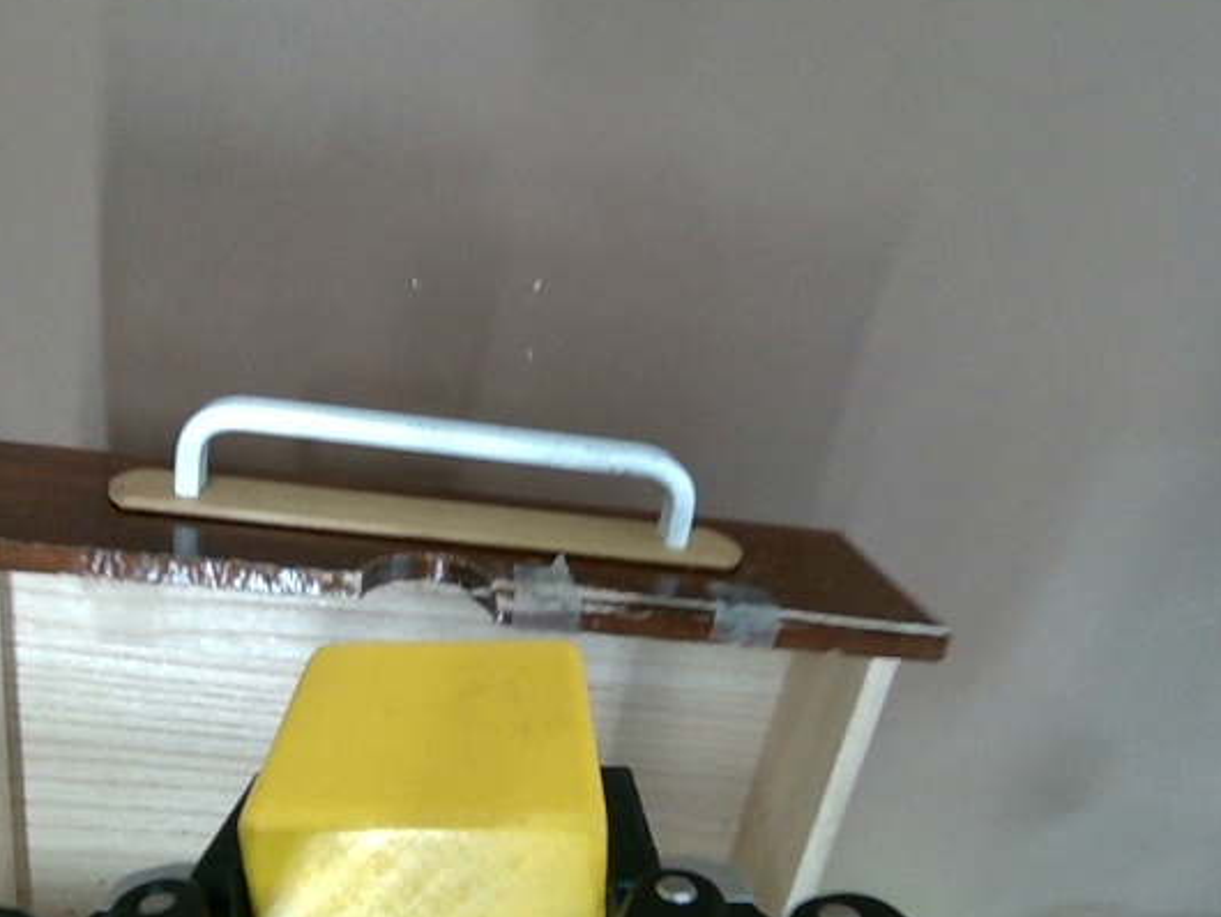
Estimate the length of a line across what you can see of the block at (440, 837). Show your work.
Physical size: about 4.6 cm
Opposite edges: (243, 837), (604, 837)
Size in pixels = 604 - 243 = 361 px
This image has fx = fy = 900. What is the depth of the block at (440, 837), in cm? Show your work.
Depth = focal length * physical size / size in pixels = 900 * 4.6 / 361 = 11.5 cm
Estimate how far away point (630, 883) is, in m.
0.12
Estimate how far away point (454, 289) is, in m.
0.40
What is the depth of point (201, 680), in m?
0.34
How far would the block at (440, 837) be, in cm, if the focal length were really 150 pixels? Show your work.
Depth = focal length * physical size / size in pixels = 150 * 4.6 / 361 = 1.9 cm
